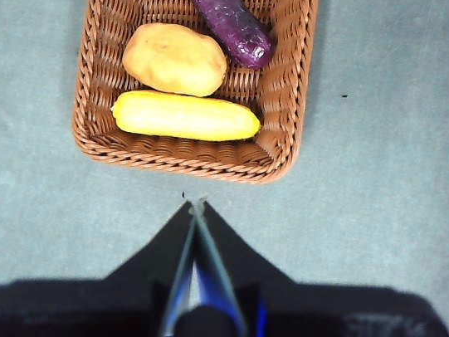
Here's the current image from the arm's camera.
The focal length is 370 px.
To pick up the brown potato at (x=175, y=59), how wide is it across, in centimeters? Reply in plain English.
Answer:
To grasp the brown potato at (x=175, y=59), the gripper must open about 5.6cm.
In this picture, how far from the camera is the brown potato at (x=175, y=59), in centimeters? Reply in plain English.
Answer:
The brown potato at (x=175, y=59) has a depth from the camera of 30.9cm.
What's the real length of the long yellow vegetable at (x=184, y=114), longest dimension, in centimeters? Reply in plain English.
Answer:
The actual length of the long yellow vegetable at (x=184, y=114) is close to 13.3cm.
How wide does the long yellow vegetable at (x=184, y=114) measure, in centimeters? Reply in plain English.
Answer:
The width of the long yellow vegetable at (x=184, y=114) is 3.7cm.
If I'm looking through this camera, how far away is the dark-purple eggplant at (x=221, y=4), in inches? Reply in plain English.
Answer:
The depth of the dark-purple eggplant at (x=221, y=4) is 13.0in.
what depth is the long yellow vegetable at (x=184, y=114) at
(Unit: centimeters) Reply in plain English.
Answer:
In camera coordinates, the long yellow vegetable at (x=184, y=114) has a depth of 32.5cm.
